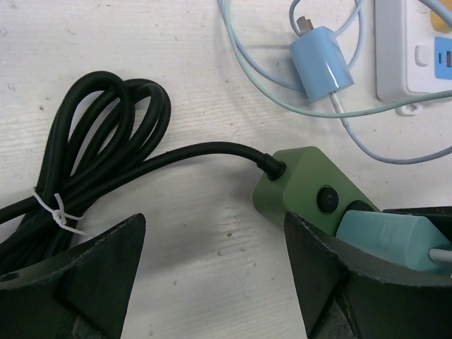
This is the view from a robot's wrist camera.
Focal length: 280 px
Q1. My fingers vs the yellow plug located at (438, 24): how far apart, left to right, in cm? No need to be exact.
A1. 17 to the right

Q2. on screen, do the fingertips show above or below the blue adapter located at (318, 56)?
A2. below

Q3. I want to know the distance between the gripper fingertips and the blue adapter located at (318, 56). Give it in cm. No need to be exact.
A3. 12

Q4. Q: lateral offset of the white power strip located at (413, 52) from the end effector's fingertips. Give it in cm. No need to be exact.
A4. 15 to the right

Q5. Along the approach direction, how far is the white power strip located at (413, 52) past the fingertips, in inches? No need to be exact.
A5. 5

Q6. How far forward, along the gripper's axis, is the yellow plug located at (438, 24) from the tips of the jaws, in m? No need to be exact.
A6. 0.15

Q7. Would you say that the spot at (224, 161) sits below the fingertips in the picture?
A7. no

